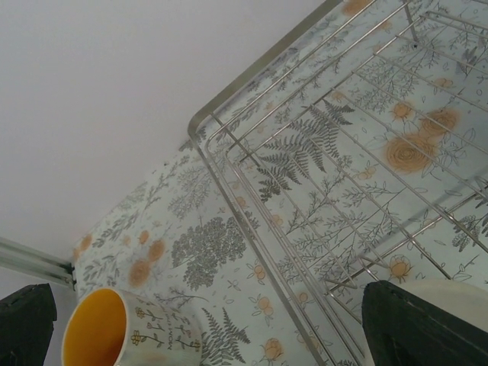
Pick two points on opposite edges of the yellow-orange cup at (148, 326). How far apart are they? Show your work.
Physical size ≈ 13.2 cm
Edge pixels: (67, 326), (197, 326)
Apparent size = 197 - 67 = 130 px
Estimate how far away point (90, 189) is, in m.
0.537
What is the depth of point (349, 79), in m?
0.416
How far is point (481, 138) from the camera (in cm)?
29.9
